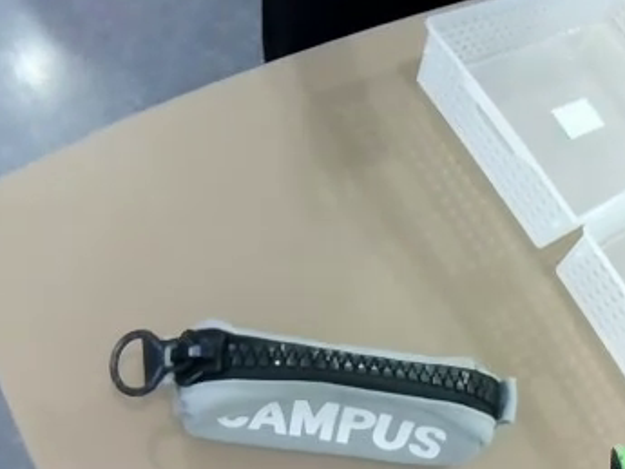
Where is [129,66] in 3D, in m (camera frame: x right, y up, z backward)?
(-0.487, 0.448, -1.665)

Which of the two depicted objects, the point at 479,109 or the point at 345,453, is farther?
the point at 479,109

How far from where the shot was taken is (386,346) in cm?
47.7

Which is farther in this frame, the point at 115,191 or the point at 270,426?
the point at 115,191

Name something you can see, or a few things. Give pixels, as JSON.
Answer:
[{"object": "pencil case", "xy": [343, 413]}]

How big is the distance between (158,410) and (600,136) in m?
0.471

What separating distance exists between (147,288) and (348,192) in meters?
0.176

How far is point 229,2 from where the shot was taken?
180.6 centimetres

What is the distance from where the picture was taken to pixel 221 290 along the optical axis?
479 millimetres

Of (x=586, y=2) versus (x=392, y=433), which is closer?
(x=392, y=433)

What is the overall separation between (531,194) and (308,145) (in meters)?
0.186

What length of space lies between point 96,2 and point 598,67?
1.532m

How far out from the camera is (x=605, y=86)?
24.71 inches

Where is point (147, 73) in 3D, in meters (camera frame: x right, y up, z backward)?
(-0.435, 0.425, -1.663)

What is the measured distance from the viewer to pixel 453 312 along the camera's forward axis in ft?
1.628

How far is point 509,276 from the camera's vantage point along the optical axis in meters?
0.517

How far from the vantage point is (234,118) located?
0.545 metres

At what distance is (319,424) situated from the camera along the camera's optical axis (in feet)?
1.355
